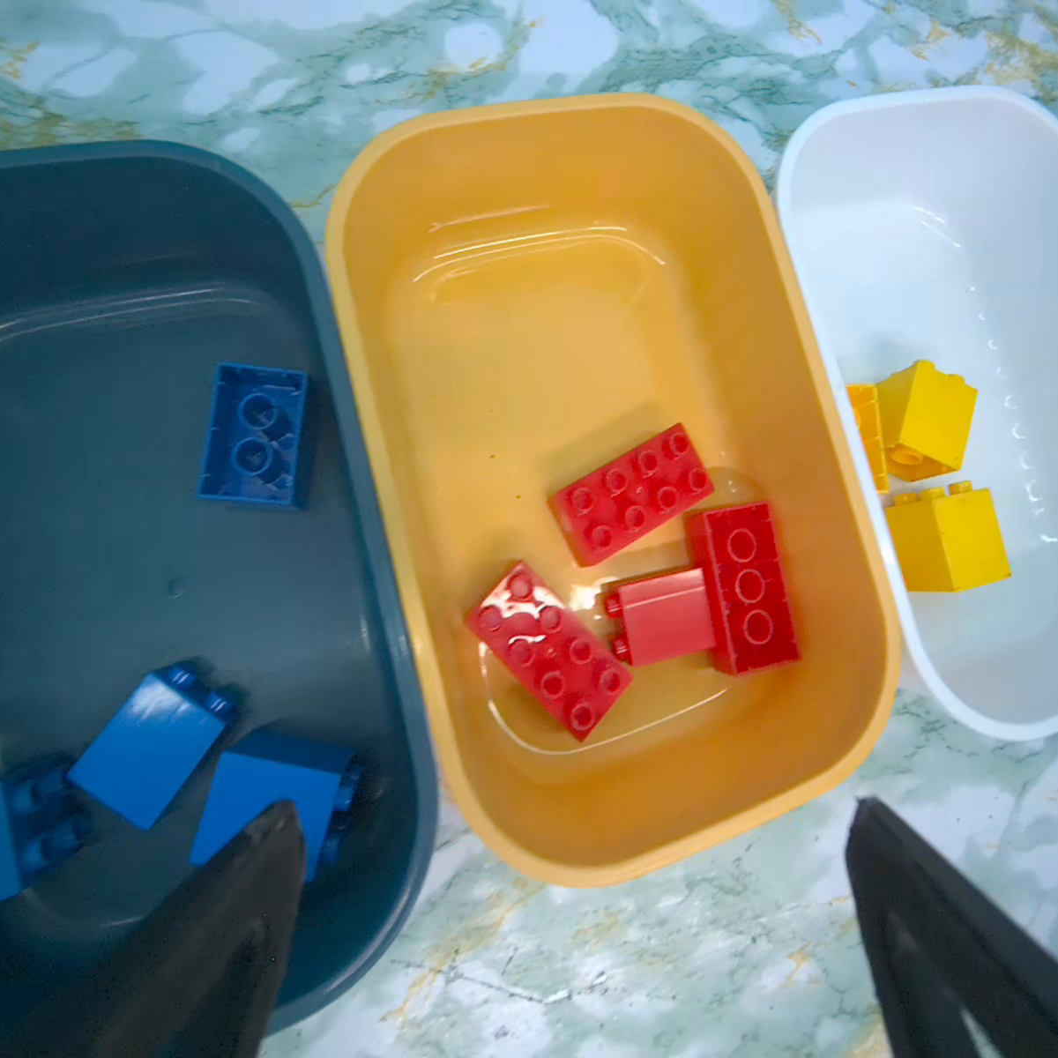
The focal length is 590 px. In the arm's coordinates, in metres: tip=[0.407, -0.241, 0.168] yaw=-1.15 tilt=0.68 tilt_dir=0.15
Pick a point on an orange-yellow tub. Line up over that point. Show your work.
Orange-yellow tub: at (560, 302)
Where the gripper would land: (482, 703)
Gap right in the picture ≈ 0.033 m
Gap up in the picture ≈ 0.165 m
Picture right, in the arm's axes = (cos(yaw), sin(yaw)) = (cos(-1.15), sin(-1.15)) = (0.408, -0.913)
Picture up, in the arm's axes = (-sin(yaw), cos(yaw)) = (0.913, 0.408)
Move = gap right × picture right + gap up × picture up = 0.033 × (0.408, -0.913) + 0.165 × (0.913, 0.408) = (0.164, 0.037) m
Target = tip + move = (0.407, -0.241) + (0.164, 0.037) = (0.571, -0.204) m
Length of the move = √(0.164² + 0.037²) = 0.168 m
Lined up before moving (within 0.02 m)? 0.168 ≥ 0.02, so no
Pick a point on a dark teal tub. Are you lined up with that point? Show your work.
Dark teal tub: at (55, 413)
Where the gripper would land: (482, 703)
Gap right in the picture ≈ -0.164 m
Gap up in the picture ≈ 0.104 m
Picture right, in the arm's axes = (cos(yaw), sin(yaw)) = (cos(-1.15), sin(-1.15)) = (0.408, -0.913)
Picture up, in the arm's axes = (-sin(yaw), cos(yaw)) = (0.913, 0.408)
Move = gap right × picture right + gap up × picture up = -0.164 × (0.408, -0.913) + 0.104 × (0.913, 0.408) = (0.028, 0.192) m
Target = tip + move = (0.407, -0.241) + (0.028, 0.192) = (0.435, -0.049) m
Length of the move = √(0.028² + 0.192²) = 0.194 m
Lined up (within 0.02 m)? 0.194 ≥ 0.02, so no
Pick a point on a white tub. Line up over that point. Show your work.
White tub: at (972, 230)
Where the gripper would land: (482, 703)
Gap right in the picture ≈ 0.249 m
Gap up in the picture ≈ 0.216 m
Picture right, in the arm's axes = (cos(yaw), sin(yaw)) = (cos(-1.15), sin(-1.15)) = (0.408, -0.913)
Picture up, in the arm's axes = (-sin(yaw), cos(yaw)) = (0.913, 0.408)
Move = gap right × picture right + gap up × picture up = 0.249 × (0.408, -0.913) + 0.216 × (0.913, 0.408) = (0.299, -0.139) m
Target = tip + move = (0.407, -0.241) + (0.299, -0.139) = (0.706, -0.380) m
Length of the move = √(0.299² + (-0.139)²) = 0.330 m
Lined up before moving (within 0.02 m)? 0.330 ≥ 0.02, so no
